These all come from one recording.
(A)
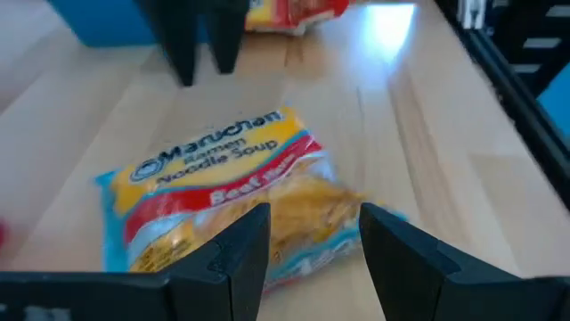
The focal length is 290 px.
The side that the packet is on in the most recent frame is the left.
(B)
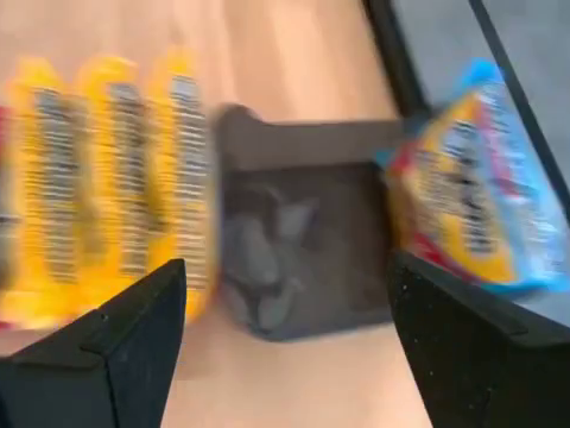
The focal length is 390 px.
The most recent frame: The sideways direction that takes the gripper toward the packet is right.
